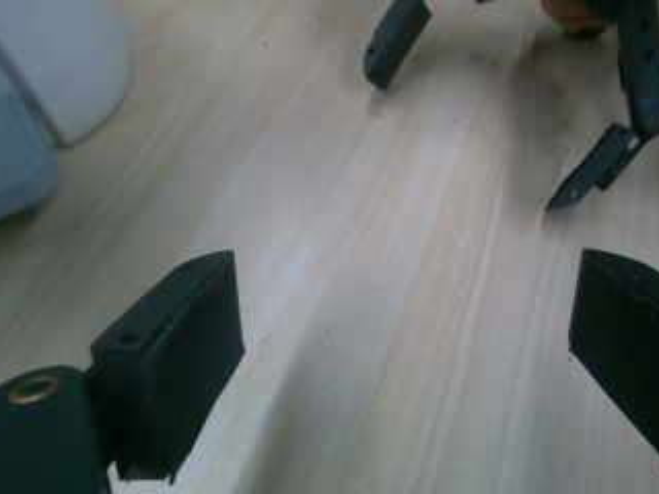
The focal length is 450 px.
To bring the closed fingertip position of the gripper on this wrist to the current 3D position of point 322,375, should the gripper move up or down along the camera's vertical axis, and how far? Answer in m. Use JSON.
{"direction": "down", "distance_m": 0.035}

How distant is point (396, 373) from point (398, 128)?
0.110 meters

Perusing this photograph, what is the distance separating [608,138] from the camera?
0.525 feet

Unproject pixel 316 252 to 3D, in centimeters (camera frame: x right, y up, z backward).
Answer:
(-0.5, -0.2, -17.1)

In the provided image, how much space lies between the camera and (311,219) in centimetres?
17.7

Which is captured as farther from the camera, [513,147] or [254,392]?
[513,147]

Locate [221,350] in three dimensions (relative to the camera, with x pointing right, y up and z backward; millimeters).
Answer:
(-20, -20, -86)

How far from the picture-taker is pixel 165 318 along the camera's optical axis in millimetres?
70

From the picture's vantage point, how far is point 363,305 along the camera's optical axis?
162 millimetres

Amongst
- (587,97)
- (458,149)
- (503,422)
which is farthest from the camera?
(587,97)

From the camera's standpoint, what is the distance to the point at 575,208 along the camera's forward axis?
0.617 feet

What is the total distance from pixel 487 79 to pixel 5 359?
0.230m

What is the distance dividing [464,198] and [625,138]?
6.3 centimetres

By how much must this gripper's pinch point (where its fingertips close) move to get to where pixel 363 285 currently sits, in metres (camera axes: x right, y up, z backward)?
(-0.005, -0.007, -0.053)

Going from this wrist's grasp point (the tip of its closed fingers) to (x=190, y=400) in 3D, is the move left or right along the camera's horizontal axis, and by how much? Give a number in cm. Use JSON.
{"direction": "left", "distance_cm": 4.1}

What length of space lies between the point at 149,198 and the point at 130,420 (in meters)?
0.127

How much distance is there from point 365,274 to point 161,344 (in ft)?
0.354

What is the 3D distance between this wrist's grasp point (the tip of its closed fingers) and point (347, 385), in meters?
0.054

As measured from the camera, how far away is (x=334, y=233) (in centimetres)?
17.5

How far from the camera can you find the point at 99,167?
182mm

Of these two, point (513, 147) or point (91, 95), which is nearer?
point (91, 95)

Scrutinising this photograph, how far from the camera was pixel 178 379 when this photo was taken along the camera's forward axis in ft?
0.233

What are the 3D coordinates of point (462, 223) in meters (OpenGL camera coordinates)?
(0.055, 0.010, -0.181)

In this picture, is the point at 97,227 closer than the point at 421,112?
Yes

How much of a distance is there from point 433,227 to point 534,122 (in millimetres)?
84

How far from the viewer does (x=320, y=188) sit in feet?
0.604

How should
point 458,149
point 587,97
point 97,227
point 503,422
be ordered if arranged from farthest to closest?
point 587,97 → point 458,149 → point 97,227 → point 503,422
